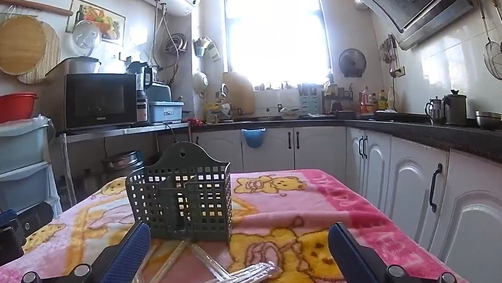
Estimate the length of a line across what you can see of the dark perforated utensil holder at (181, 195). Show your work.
Physical size: about 17.4 cm
Opposite edges: (177, 239), (179, 142)
Size in pixels = sqrt((179 - 177)^2 + (239 - 142)^2) = 97 px
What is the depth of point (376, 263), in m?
0.068
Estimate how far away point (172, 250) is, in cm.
31.7
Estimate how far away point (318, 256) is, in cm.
28.1
